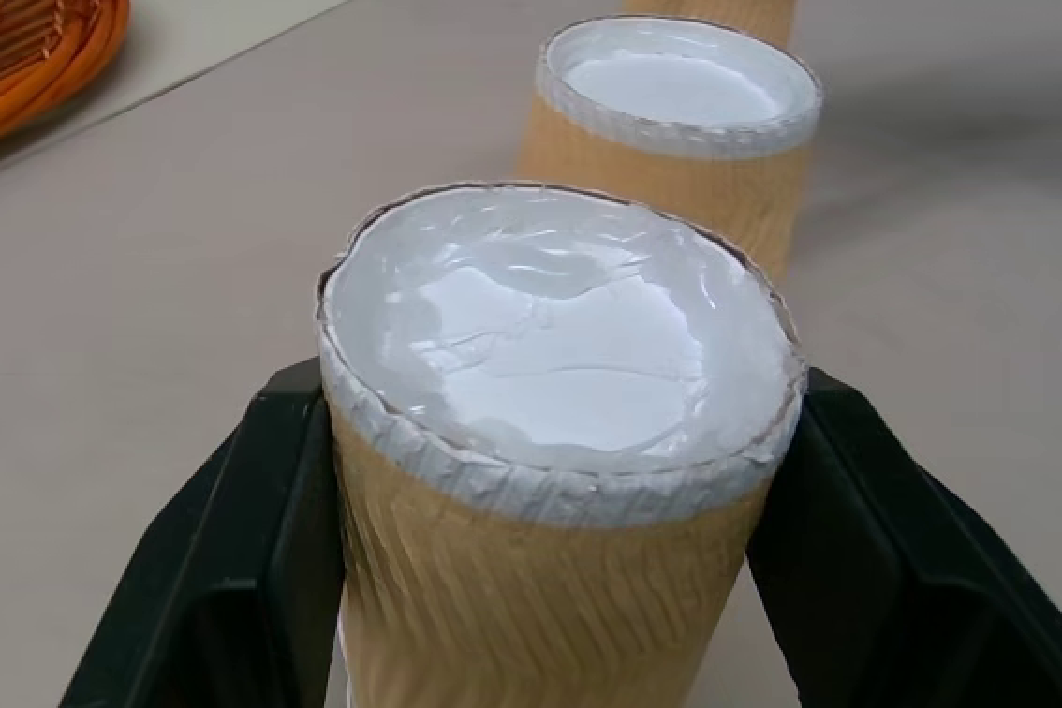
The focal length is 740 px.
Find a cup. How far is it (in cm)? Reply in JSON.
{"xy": [566, 373], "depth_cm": 7.5}
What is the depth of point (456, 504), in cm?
6.3
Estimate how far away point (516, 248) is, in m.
0.090
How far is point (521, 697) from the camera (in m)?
0.073
